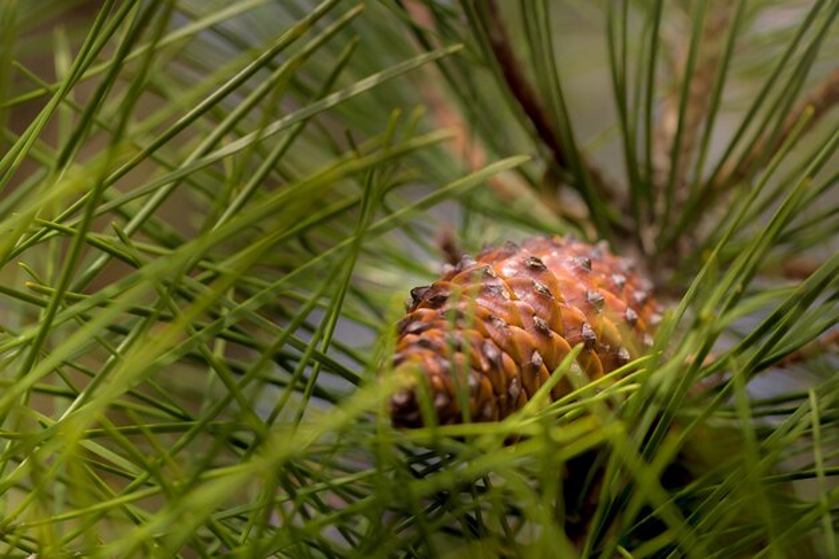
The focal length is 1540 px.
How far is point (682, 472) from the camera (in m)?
0.50
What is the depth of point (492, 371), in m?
0.40
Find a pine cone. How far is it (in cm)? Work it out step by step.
Pixel: (518, 326)
Opposite edges: (397, 369), (646, 280)
Apparent size = √((646 - 397)² + (369 - 280)²) = 264 px
True size ≈ 7.3 cm
Depth = focal length × true size / apparent size = 1540 × 7.3 / 264 = 42.6 cm
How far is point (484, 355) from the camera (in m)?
0.40
